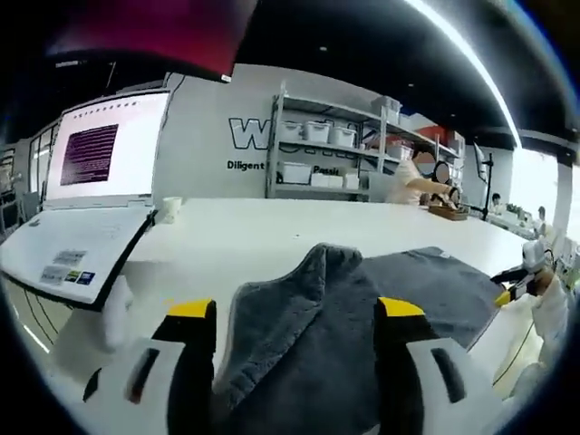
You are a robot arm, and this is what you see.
<question>Given 5 meters, is the spot at pixel (223, 160) nearer the camera than that?</question>
<answer>yep</answer>
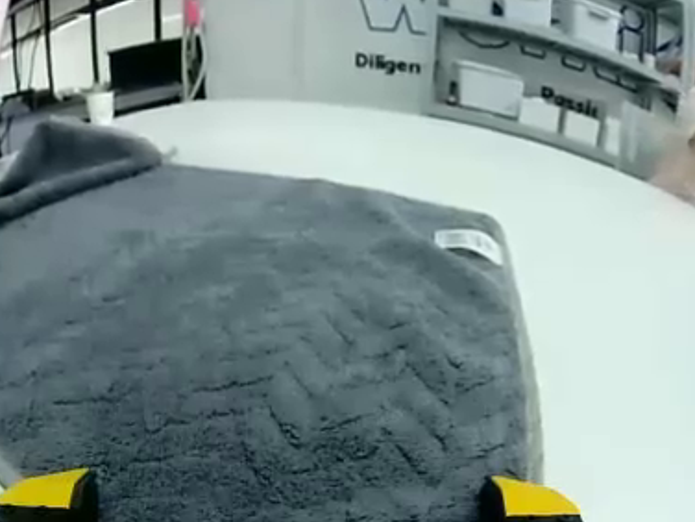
<question>Given 3.3 meters, is the spot at pixel (464, 37) nearer the camera than that?</question>
<answer>yep</answer>
